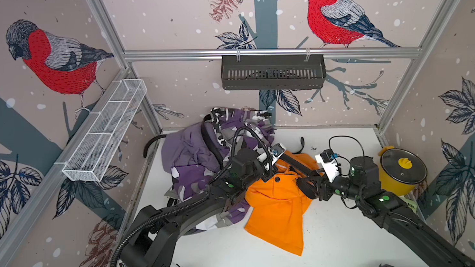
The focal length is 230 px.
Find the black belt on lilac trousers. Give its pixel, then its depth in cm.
(146, 147), 116.3 cm
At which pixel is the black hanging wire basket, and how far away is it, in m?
(239, 72), 0.958 m
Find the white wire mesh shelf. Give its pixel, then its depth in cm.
(119, 103), 89.1 cm
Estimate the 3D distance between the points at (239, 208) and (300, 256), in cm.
28.4
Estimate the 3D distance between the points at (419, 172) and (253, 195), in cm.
66.6
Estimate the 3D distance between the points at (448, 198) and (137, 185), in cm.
124.3
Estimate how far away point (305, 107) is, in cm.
119.2
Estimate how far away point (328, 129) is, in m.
1.254
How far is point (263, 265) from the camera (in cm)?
80.6
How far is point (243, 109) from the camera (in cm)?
119.4
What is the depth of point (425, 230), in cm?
49.5
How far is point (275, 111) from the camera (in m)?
1.213
